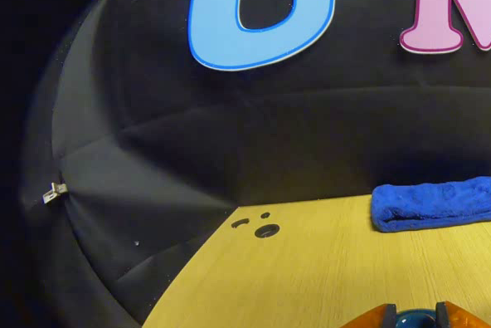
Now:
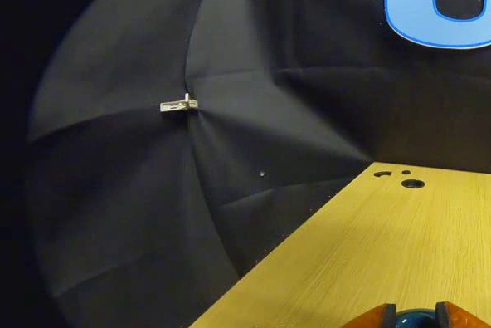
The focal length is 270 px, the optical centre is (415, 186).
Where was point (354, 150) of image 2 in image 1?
[214, 200]
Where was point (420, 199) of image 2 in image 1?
[269, 251]
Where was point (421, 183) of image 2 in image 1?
[276, 229]
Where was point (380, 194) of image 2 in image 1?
[231, 250]
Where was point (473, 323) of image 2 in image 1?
on the gripper
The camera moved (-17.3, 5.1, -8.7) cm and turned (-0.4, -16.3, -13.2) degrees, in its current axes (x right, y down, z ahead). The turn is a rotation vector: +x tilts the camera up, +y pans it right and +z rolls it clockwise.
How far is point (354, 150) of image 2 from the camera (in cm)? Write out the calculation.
Same point in image 1: (214, 200)
Lens distortion: too large to triangulate
Depth ~ 74.2 cm
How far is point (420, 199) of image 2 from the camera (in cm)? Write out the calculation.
Same point in image 1: (269, 251)
Lens distortion: too large to triangulate
Depth ~ 56.6 cm
